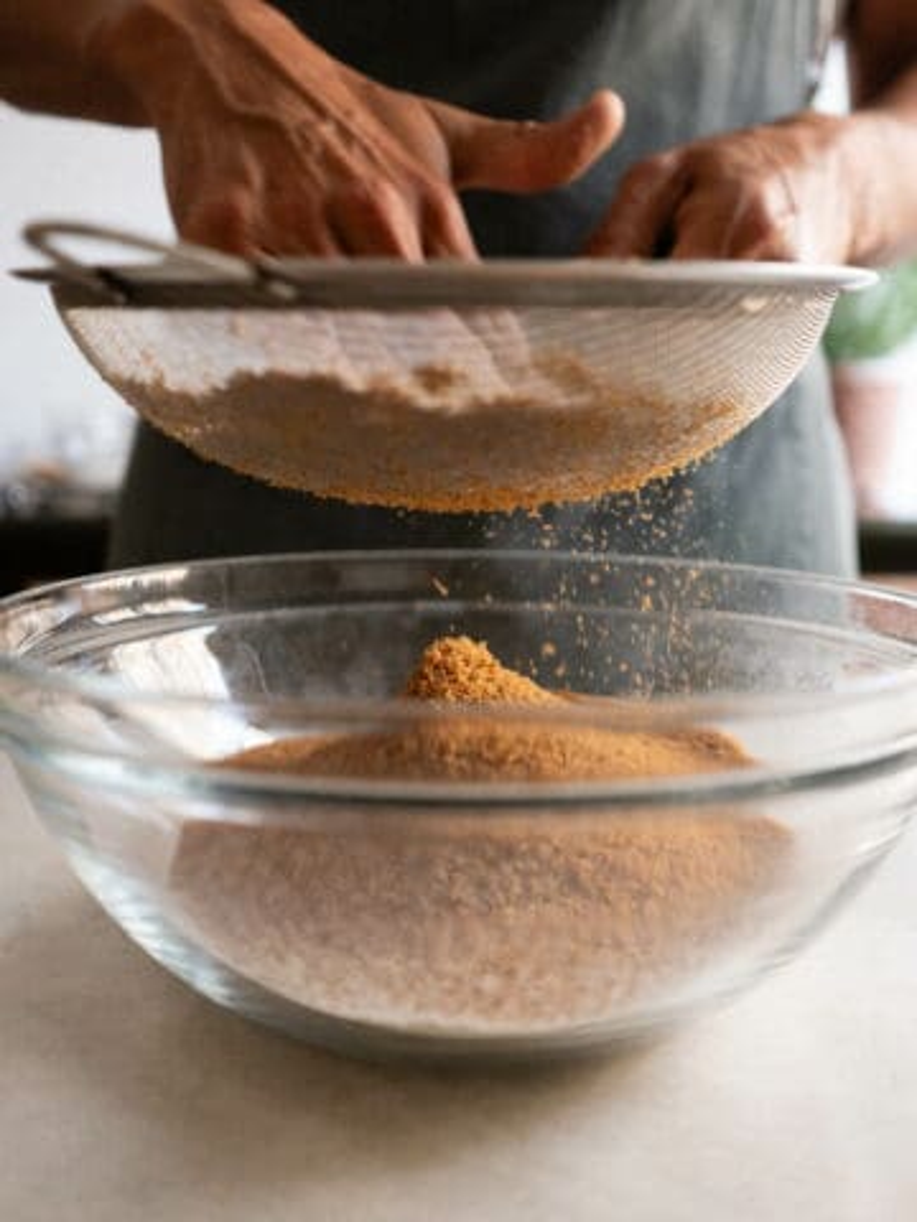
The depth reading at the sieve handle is 50 cm.
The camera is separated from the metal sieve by 59 cm.
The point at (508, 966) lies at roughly 48 cm from the camera.
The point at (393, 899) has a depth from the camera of 48 cm.
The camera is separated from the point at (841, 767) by 48 cm.
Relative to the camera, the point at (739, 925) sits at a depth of 49 cm.
